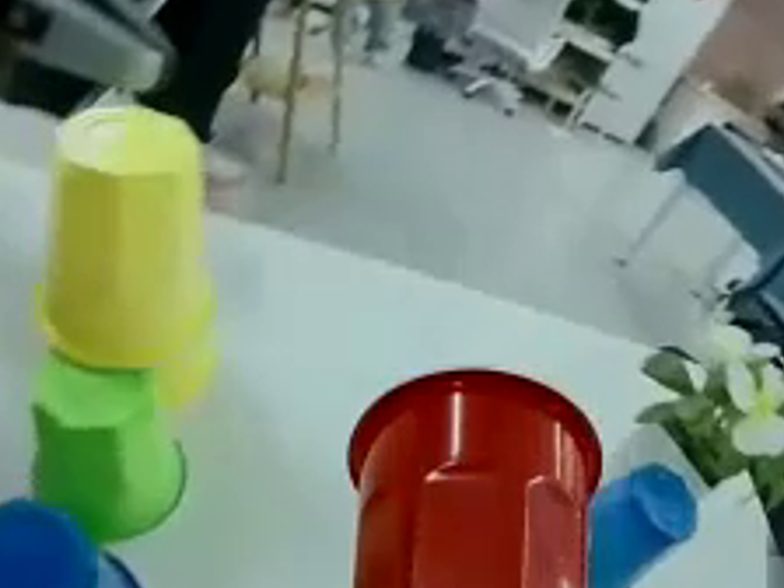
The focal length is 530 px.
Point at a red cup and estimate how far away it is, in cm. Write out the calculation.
Location: (474, 470)
Edge pixels: (358, 568), (586, 568)
Span in pixels = 586 - 358 = 228 px
Real span: about 4.6 cm
Depth = focal length * real span / span in pixels = 530 * 4.6 / 228 = 10.7 cm
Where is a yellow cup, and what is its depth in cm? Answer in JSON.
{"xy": [124, 278], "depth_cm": 16.2}
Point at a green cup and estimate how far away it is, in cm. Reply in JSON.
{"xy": [106, 463], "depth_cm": 17.8}
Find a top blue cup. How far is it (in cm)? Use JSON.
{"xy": [645, 512], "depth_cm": 26.3}
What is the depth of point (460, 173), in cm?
242.6
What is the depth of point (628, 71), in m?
3.62
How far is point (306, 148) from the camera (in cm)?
200.3
